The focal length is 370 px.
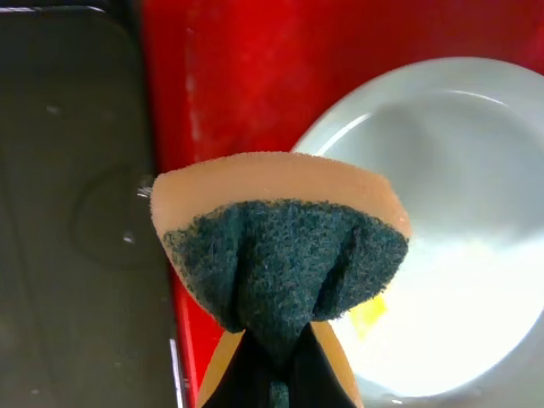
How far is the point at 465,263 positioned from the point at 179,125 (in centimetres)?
15.8

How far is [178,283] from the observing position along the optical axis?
0.167 m

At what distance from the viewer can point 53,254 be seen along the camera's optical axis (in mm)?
164

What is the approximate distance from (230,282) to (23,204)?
130 mm

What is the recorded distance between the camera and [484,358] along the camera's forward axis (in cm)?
19.7

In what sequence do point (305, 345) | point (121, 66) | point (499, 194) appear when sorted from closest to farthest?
point (305, 345) < point (121, 66) < point (499, 194)

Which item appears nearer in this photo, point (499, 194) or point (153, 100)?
point (153, 100)

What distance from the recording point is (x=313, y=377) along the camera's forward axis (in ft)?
0.206

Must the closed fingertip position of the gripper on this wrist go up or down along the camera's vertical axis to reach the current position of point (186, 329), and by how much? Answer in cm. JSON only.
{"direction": "down", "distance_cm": 2.4}

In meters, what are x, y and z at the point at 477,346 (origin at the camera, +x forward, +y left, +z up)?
(0.196, -0.112, -0.078)

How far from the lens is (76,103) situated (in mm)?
157

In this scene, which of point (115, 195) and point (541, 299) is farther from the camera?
point (541, 299)

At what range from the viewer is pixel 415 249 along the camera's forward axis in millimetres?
184

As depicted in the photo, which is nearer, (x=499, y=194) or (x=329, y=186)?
(x=329, y=186)

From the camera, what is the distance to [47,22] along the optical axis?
15.1 cm

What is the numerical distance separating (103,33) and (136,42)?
0.044ft

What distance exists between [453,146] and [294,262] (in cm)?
13.9

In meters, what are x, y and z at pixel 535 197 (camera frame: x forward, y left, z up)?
(0.187, -0.138, 0.003)

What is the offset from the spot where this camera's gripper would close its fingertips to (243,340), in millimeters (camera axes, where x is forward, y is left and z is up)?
(-16, 8, 5)

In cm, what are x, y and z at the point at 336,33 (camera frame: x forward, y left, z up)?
(16.7, -2.9, 7.8)

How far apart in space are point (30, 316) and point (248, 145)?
4.92 inches

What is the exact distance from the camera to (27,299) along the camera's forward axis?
0.166 m

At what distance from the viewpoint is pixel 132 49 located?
156 millimetres

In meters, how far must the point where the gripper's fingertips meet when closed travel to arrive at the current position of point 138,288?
0.098

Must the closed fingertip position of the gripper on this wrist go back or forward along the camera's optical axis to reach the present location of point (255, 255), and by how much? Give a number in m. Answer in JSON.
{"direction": "back", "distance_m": 0.021}

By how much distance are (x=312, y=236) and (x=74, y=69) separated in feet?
0.449

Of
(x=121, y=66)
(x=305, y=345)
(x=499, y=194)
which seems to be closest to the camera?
(x=305, y=345)
